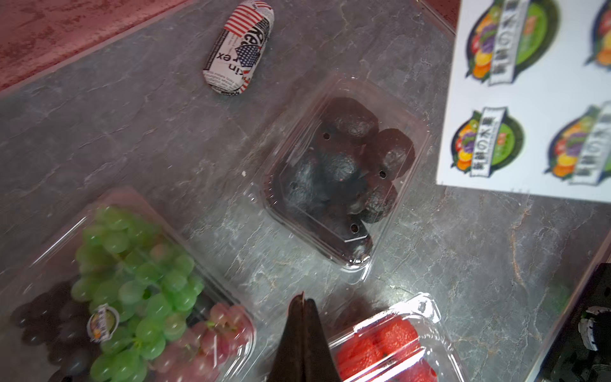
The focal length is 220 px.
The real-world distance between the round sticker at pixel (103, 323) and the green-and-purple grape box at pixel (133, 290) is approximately 1.0 inches.
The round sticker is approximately 0.9 inches in width.
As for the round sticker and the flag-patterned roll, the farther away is the flag-patterned roll.
